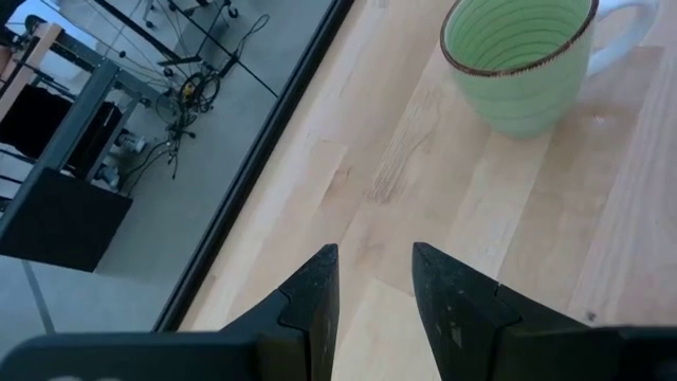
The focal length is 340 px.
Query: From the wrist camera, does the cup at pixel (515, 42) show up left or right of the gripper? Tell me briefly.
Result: The cup at pixel (515, 42) lies to the gripper's right.
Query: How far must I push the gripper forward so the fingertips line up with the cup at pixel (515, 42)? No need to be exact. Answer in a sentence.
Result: To be level with the cup at pixel (515, 42), the gripper must still advance 18 centimeters.
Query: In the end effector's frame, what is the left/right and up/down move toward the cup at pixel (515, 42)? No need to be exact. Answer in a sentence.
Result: Move the gripper 12 centimeters to the right and 7 centimeters up.
